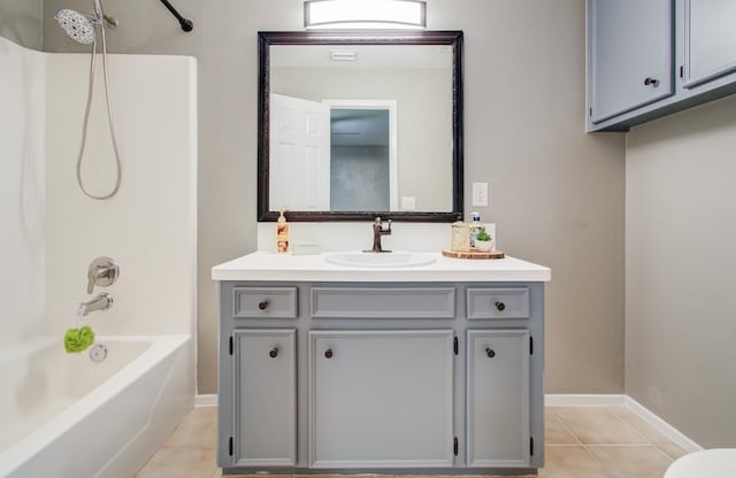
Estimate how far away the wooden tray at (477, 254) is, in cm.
175.4
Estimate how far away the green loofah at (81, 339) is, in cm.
161.7
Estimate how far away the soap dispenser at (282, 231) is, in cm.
190.0
